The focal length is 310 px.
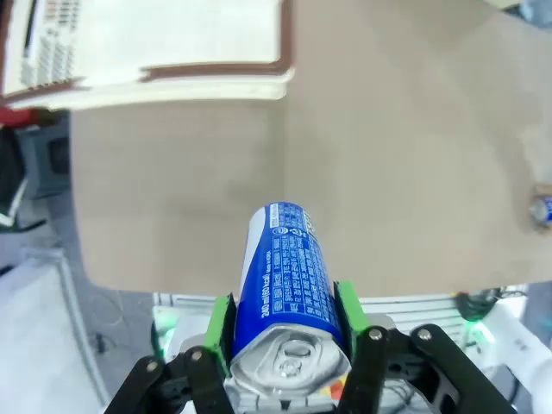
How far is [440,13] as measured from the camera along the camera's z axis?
0.464 metres

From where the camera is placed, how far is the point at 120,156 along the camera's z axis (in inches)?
17.91

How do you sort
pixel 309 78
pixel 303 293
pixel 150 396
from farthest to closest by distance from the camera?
1. pixel 309 78
2. pixel 303 293
3. pixel 150 396

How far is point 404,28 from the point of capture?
0.467 metres

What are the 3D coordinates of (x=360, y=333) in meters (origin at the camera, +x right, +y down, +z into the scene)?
(0.034, 0.045, 0.108)

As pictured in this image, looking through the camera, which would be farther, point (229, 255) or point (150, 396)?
point (229, 255)

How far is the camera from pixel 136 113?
44.4 centimetres

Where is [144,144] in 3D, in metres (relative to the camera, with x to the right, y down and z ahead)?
(-0.199, -0.109, 0.458)

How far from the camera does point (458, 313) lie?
2.056ft

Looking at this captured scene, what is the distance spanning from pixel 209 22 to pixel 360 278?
51.5cm

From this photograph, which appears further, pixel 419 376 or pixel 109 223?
pixel 109 223

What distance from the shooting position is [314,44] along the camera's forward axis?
45.9 cm

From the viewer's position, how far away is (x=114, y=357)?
147.0cm

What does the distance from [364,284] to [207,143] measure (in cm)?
37.5

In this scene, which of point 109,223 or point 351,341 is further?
point 109,223

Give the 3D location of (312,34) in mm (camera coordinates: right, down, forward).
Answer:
(69, -294, 455)

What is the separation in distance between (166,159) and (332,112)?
278 mm

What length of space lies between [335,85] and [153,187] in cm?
33.7

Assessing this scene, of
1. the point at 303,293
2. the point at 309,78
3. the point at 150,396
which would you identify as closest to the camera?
the point at 150,396

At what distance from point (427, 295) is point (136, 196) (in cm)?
58.8

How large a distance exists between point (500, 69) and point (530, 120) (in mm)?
150

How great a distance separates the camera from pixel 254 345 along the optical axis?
0.377ft

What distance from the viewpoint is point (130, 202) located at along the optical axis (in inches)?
18.56
